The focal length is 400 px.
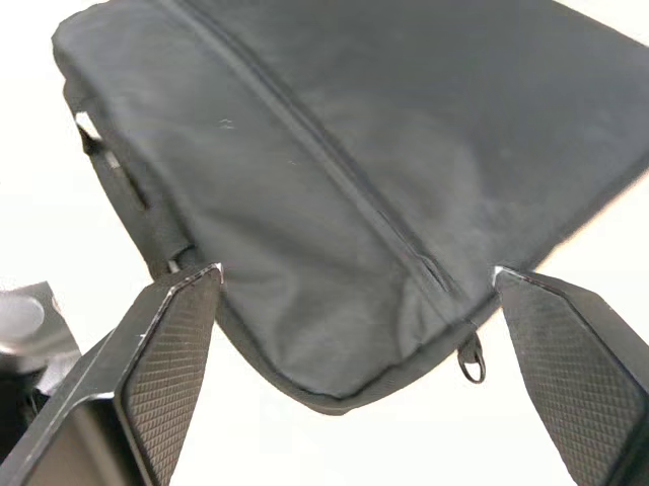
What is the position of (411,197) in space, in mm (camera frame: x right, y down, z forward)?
(47, -23, 212)

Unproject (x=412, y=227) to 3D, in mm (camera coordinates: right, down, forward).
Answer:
(48, -8, 211)

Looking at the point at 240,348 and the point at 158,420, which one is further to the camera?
the point at 240,348

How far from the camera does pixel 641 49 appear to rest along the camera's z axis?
248 millimetres

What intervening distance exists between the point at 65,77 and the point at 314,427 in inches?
12.94

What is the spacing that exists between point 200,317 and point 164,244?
138 mm

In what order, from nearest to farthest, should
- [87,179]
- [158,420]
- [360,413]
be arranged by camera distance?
[158,420] < [360,413] < [87,179]

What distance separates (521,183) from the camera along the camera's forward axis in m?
0.216

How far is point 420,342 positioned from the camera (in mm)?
190

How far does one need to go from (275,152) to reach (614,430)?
0.197 m

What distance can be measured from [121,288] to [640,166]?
0.978 ft

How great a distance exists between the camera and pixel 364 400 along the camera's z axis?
18.2 centimetres

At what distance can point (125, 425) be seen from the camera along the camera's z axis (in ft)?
0.188

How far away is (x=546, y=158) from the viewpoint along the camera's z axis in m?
0.220

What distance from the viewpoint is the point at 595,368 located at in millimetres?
66

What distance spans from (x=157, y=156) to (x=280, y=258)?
0.103 meters

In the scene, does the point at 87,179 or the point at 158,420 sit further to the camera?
the point at 87,179

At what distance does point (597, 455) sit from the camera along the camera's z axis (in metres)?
0.066

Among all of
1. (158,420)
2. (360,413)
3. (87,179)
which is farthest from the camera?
(87,179)

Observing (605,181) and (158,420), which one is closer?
(158,420)

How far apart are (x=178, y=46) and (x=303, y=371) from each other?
0.234 meters

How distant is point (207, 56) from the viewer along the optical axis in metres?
0.263

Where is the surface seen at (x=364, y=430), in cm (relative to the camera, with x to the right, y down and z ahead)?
(1.9, 8.5, 17.7)
